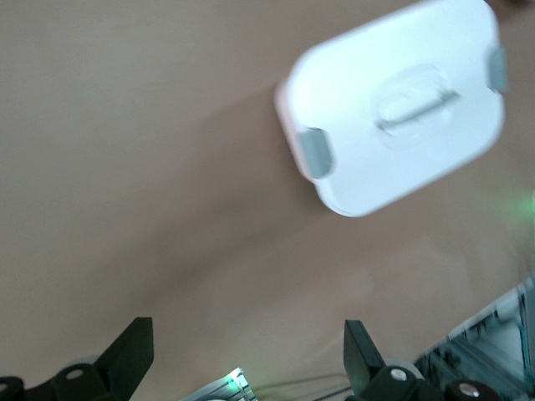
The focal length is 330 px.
Own-frame vertical gripper shift toward the box seen at [393, 109]:
Up.
remaining TCP advance to the box seen at [393, 109]:
297 mm.
side offset from the jaws to the box seen at [393, 109]:
Right 180 mm.
